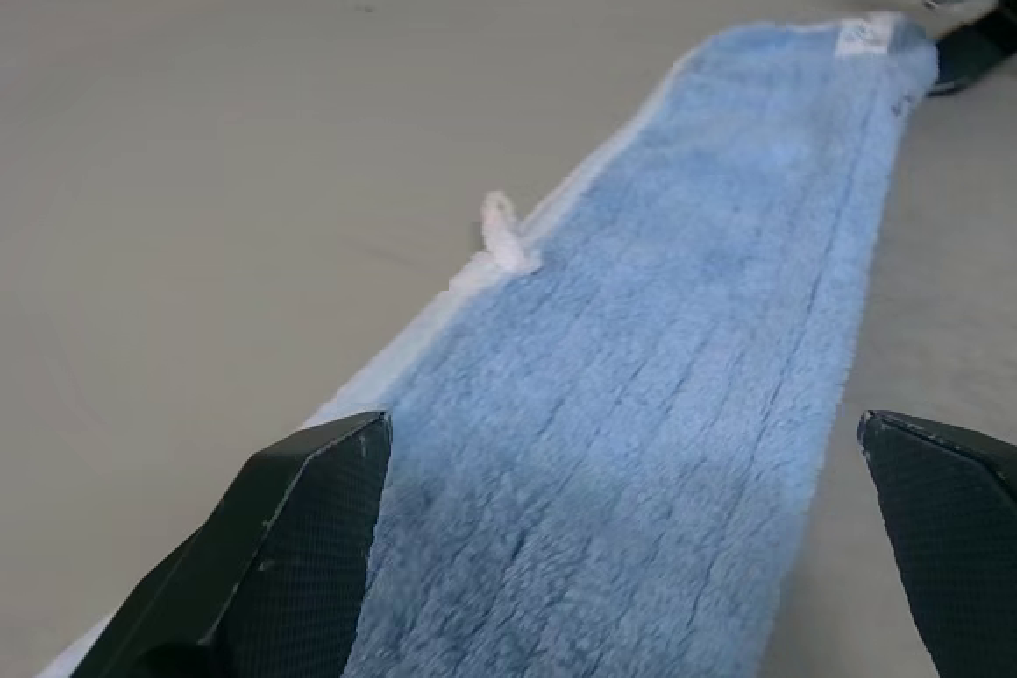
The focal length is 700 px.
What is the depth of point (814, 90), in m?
0.277
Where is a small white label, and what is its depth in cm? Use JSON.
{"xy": [867, 34], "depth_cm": 29.6}
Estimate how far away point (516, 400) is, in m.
0.152
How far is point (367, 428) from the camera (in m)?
0.095
